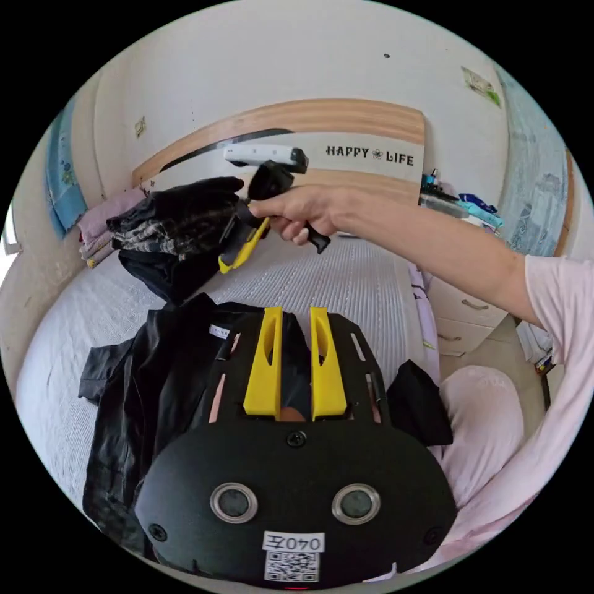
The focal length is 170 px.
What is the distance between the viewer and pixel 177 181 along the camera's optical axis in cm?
83.7

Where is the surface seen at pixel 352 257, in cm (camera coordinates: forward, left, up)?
(47.2, -14.5, 12.7)

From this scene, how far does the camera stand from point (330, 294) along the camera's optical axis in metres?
0.37

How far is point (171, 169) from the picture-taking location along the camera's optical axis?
2.578 feet

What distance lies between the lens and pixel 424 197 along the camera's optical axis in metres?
0.55

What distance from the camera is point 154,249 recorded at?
1.069 ft

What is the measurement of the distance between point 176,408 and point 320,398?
24.7 cm

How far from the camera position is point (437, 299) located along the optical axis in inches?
20.80

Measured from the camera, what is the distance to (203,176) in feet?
2.60

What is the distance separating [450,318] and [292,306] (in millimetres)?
658

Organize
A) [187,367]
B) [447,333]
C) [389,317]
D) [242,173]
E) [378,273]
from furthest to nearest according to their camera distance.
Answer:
1. [242,173]
2. [447,333]
3. [378,273]
4. [389,317]
5. [187,367]

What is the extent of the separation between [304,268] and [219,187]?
11.55 inches

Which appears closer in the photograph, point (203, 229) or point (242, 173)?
point (203, 229)

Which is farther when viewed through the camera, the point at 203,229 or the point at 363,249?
the point at 363,249

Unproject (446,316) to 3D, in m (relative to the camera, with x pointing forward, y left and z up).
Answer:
(0.552, -0.582, -0.056)

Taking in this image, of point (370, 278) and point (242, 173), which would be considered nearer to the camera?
point (370, 278)

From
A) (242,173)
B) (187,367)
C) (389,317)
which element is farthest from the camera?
(242,173)

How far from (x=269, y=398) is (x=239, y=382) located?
0.02 m

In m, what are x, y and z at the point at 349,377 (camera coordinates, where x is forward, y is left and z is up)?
(0.073, -0.022, -0.034)

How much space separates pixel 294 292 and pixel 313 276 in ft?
0.24

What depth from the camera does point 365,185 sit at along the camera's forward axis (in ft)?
2.06

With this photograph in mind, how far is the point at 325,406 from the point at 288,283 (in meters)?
0.35

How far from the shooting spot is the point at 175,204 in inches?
10.27
